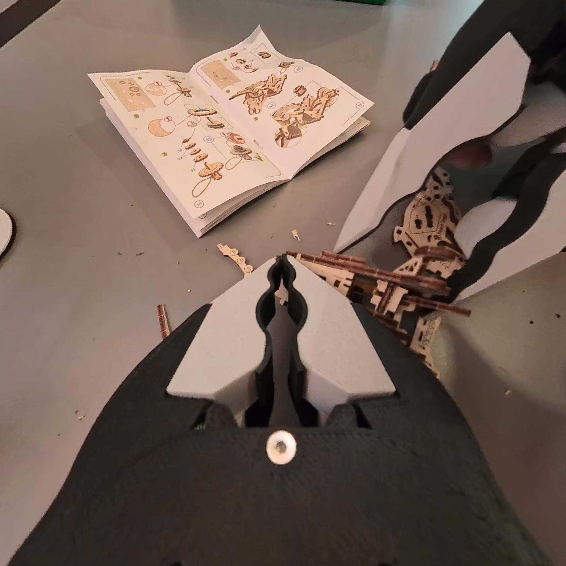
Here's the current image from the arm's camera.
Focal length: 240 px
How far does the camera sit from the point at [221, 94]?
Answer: about 21.9 cm
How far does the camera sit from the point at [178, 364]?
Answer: about 7.1 cm
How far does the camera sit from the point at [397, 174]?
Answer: about 10.8 cm
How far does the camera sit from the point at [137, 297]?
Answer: about 16.4 cm
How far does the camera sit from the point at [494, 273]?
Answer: about 11.7 cm
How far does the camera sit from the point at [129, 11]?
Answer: about 27.2 cm
